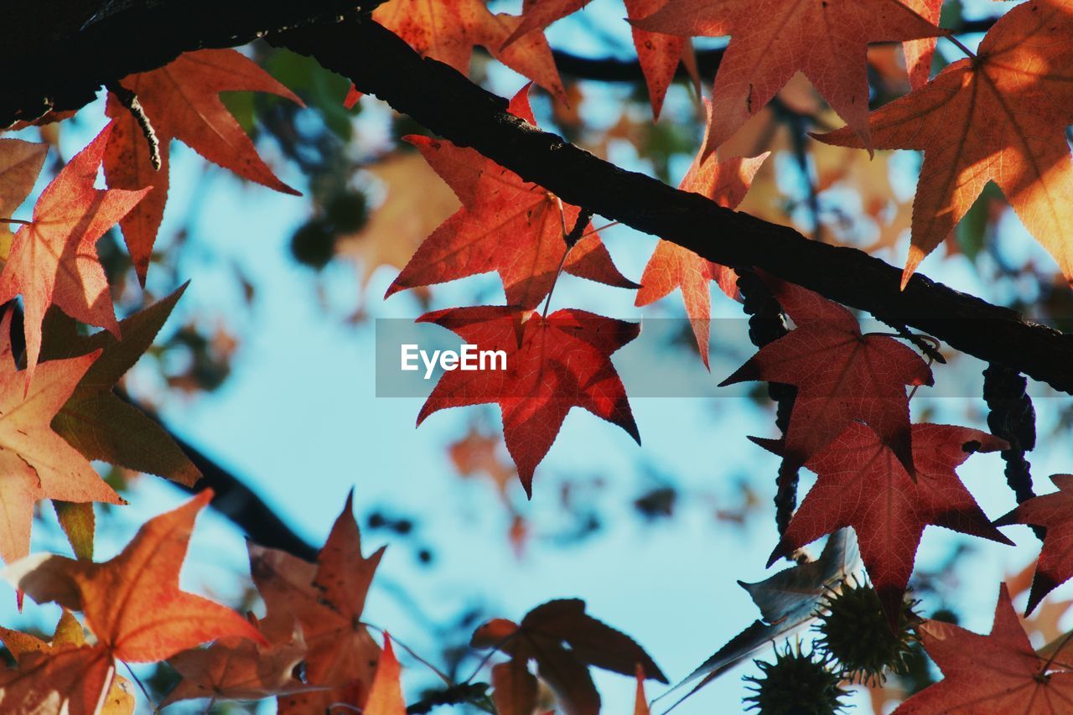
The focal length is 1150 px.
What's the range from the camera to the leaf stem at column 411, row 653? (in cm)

36.6

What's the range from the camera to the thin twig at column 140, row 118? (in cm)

34.3

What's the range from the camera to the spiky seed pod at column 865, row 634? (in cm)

39.2

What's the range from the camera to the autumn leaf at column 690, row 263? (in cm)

39.3

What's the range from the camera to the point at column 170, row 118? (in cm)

38.0

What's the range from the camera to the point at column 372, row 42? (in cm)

32.8

